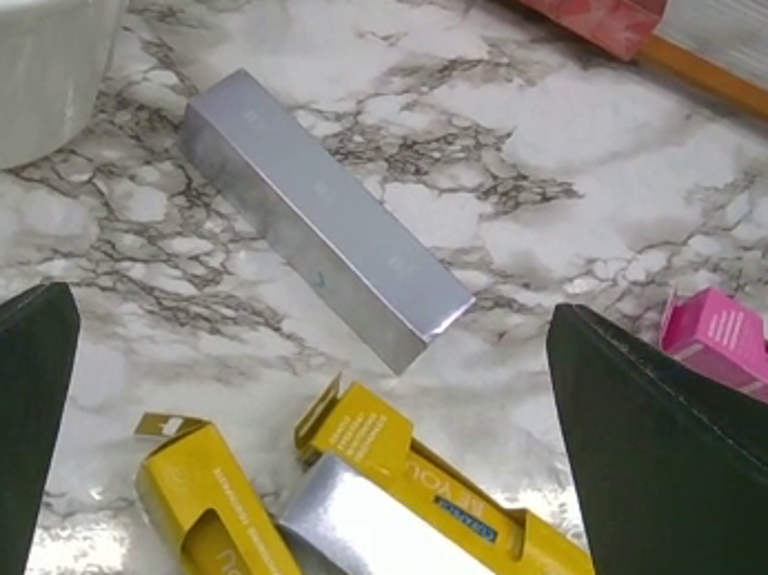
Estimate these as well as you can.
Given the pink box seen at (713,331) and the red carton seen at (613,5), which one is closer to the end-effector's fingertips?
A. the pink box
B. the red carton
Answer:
A.
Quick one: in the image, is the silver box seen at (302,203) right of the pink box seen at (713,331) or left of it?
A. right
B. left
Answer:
B.
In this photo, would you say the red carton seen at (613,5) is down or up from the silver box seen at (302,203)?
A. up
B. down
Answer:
A.
